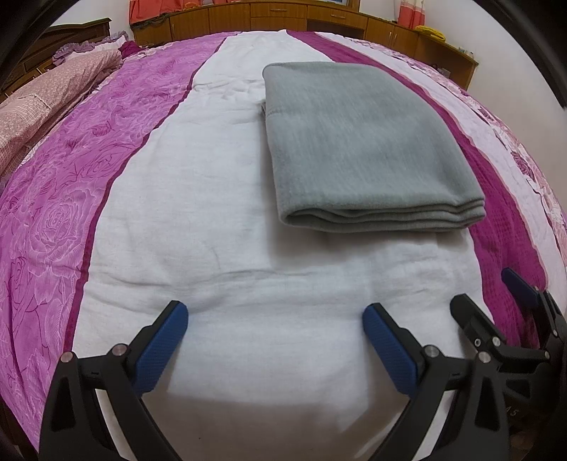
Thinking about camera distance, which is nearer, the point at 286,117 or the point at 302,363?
the point at 302,363

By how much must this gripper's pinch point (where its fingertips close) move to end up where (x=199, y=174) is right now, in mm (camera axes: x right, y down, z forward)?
(-52, -81, 9)

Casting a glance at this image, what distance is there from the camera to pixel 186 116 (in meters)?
0.20

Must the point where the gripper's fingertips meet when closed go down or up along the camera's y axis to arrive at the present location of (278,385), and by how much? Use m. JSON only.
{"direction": "down", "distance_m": 0.029}

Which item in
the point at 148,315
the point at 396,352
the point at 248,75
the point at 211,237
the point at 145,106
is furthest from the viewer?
the point at 248,75

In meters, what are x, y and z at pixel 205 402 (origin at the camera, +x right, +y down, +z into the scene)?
(-0.031, 0.073, 0.076)

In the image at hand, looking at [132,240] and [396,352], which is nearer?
[396,352]

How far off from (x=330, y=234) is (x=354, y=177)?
35 mm

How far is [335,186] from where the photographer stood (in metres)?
0.10

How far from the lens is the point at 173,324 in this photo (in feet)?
0.28

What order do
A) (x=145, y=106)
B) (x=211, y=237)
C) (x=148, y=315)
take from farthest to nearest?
(x=145, y=106)
(x=211, y=237)
(x=148, y=315)

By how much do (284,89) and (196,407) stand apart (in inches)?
8.34

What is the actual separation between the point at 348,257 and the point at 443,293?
0.226 ft

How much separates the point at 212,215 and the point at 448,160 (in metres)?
0.16

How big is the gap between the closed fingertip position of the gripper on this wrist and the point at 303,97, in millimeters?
145

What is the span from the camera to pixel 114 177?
0.463ft

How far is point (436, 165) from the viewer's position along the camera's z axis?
0.347 feet

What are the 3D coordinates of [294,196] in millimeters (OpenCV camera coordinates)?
(8, -19, 90)

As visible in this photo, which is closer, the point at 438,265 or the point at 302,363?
the point at 302,363

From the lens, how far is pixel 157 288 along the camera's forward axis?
101mm

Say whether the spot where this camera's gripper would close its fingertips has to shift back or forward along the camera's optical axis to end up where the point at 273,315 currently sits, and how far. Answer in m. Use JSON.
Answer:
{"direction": "back", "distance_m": 0.032}

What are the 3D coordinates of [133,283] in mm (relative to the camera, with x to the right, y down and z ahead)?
(-79, 23, 102)

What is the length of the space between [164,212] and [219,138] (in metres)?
0.08

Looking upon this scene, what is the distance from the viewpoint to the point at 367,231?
4.30 inches

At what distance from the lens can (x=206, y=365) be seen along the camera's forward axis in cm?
8.5

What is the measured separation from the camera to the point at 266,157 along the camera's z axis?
150 millimetres

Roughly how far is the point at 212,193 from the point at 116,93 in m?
0.46
